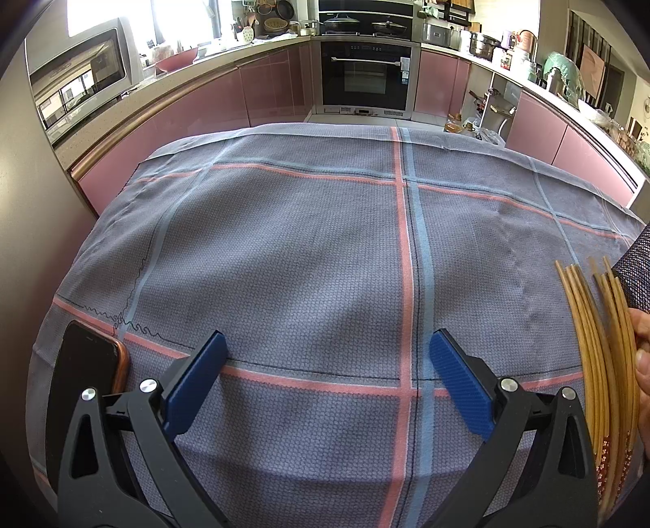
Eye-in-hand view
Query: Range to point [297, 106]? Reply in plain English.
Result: Looking through the camera, point [297, 106] is about 1521 millimeters away.
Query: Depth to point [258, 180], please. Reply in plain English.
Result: The z-distance from the camera to point [258, 180] is 179 millimeters.
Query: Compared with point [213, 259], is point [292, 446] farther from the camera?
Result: no
